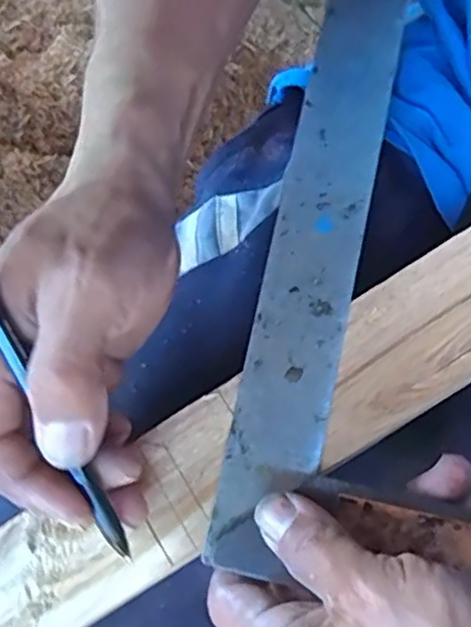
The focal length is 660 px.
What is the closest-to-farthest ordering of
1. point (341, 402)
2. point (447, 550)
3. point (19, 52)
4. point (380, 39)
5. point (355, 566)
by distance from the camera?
point (355, 566) → point (447, 550) → point (341, 402) → point (380, 39) → point (19, 52)

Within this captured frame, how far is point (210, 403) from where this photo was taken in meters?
0.263

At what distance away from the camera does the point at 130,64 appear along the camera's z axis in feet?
0.838

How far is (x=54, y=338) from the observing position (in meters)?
0.200

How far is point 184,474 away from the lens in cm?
25.5

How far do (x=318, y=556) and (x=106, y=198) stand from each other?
0.451ft

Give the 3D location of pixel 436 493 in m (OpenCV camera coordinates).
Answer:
(0.073, 0.066, 0.240)

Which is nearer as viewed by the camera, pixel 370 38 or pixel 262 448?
pixel 262 448

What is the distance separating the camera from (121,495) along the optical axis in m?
0.236

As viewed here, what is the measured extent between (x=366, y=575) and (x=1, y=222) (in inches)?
22.88

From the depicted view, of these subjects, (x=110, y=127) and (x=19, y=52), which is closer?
(x=110, y=127)

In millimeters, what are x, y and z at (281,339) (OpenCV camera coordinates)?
(18, 11, 267)

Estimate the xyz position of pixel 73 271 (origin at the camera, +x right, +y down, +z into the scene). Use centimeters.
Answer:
(-5.0, -1.3, 20.2)

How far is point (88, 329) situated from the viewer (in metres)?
0.203

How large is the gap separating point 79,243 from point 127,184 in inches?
1.43

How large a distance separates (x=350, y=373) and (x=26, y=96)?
0.696 m

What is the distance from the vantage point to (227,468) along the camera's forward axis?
0.253 m

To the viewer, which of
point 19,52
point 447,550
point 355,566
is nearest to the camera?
point 355,566

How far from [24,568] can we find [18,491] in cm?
6.1

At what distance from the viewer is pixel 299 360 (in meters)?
0.263

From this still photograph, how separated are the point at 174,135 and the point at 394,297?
10.8 cm

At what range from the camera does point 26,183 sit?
710 millimetres

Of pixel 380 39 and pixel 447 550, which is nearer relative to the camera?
pixel 447 550
